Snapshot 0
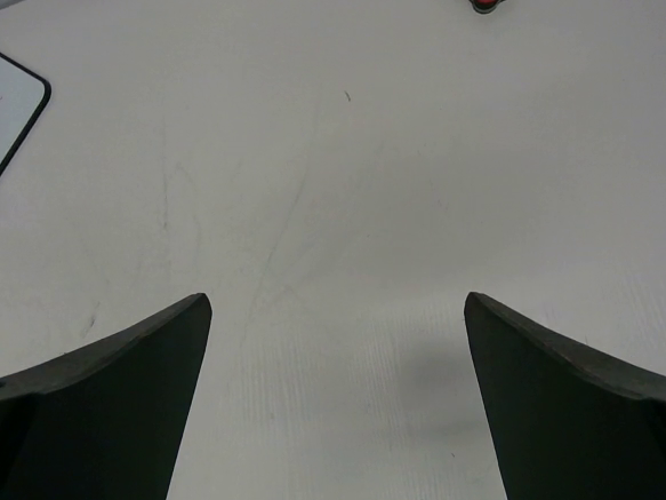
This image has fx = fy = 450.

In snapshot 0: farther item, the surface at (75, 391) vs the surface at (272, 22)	The surface at (272, 22).
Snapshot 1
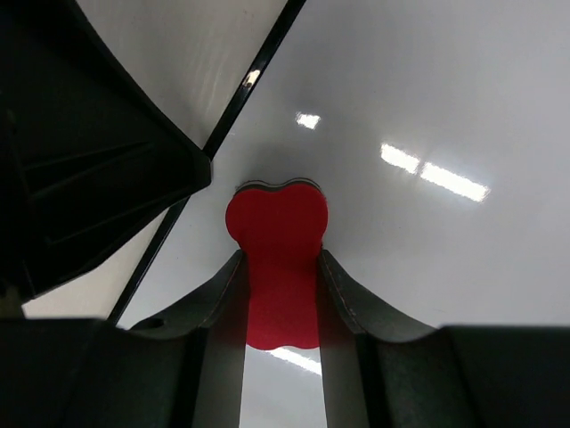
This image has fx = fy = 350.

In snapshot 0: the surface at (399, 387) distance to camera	367mm.
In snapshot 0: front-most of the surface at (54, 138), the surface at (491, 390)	The surface at (491, 390).
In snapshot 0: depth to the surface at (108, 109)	528mm.
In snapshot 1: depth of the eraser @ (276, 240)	136mm.
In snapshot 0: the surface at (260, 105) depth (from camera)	464mm.
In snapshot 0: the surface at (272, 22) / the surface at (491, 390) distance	471mm.
